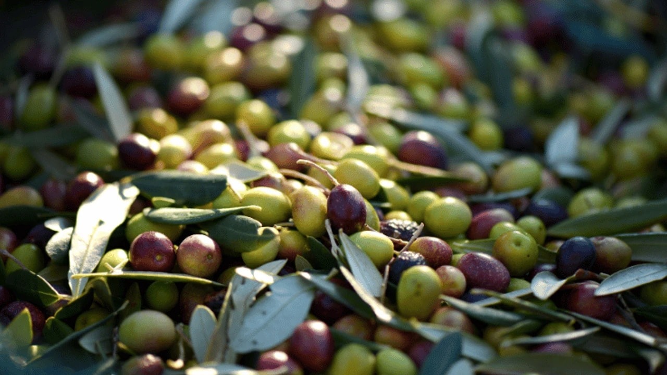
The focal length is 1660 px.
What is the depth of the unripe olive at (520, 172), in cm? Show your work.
Edge pixels: (492, 176), (542, 171)
Physical size: about 2.1 cm
Size in the image = sqrt((542 - 492)^2 + (176 - 171)^2) = 50 px
Depth = focal length * physical size / size in the image = 1660 * 2.1 / 50 = 69.7 cm
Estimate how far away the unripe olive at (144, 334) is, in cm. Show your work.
Edge pixels: (118, 332), (176, 332)
Physical size: about 2.1 cm
Size in the image = 176 - 118 = 58 px
Depth = focal length * physical size / size in the image = 1660 * 2.1 / 58 = 60.1 cm
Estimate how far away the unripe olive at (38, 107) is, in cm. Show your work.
Edge pixels: (47, 85), (29, 130)
Physical size: about 2.2 cm
Size in the image = sqrt((47 - 29)^2 + (130 - 85)^2) = 48 px
Depth = focal length * physical size / size in the image = 1660 * 2.2 / 48 = 76.1 cm
